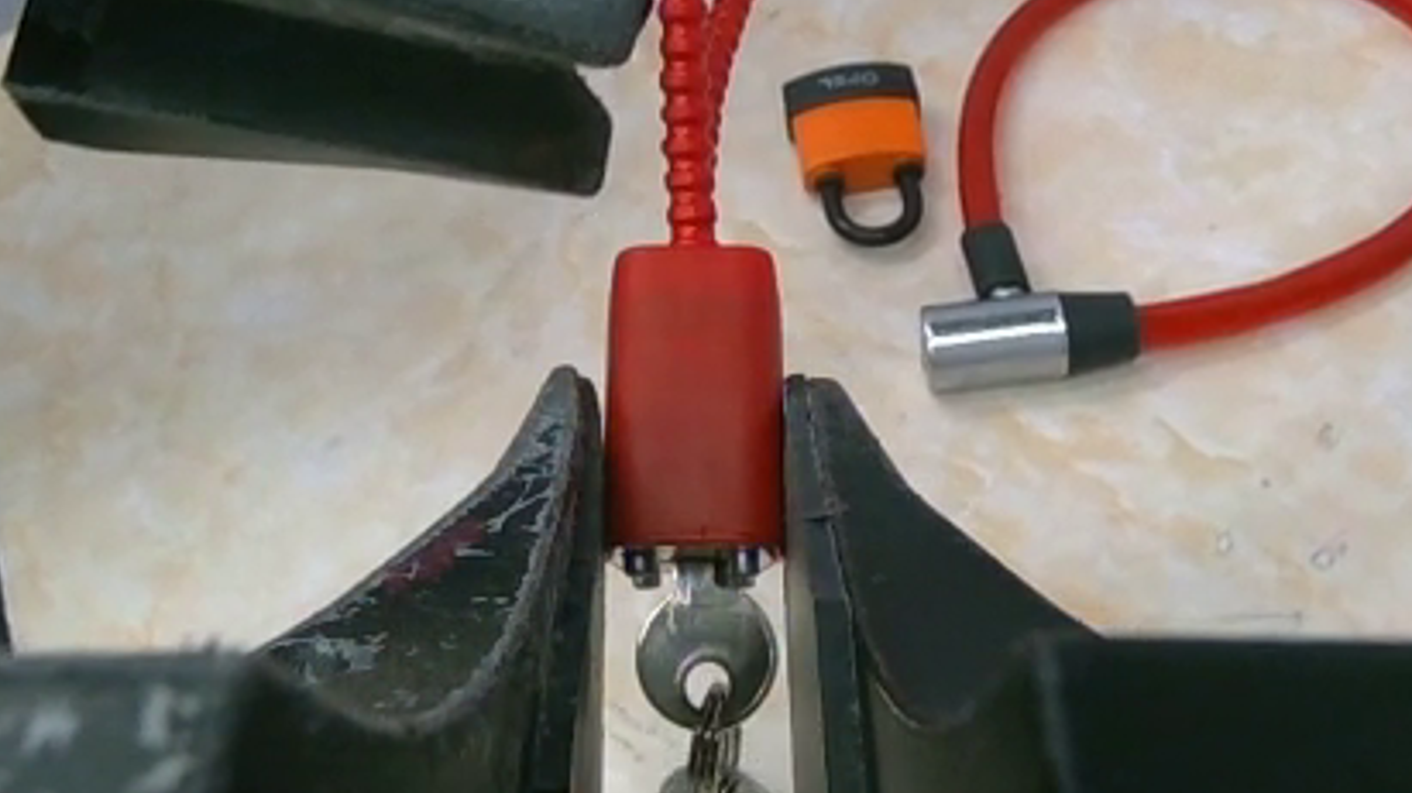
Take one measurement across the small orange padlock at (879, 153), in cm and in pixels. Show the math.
Real span: about 4.0 cm
Endpoints: (800, 161), (923, 149)
Apparent span = sqrt((923 - 800)^2 + (161 - 149)^2) = 124 px
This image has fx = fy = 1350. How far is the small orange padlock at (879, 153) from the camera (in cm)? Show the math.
Distance from the camera = focal length * real span / apparent span = 1350 * 4.0 / 124 = 43.5 cm
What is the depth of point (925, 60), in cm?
50.2
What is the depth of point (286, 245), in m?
0.472
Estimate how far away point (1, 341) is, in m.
0.456
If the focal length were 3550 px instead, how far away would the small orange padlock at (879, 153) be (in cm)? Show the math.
Distance from the camera = focal length * real span / apparent span = 3550 * 4.0 / 124 = 114.5 cm
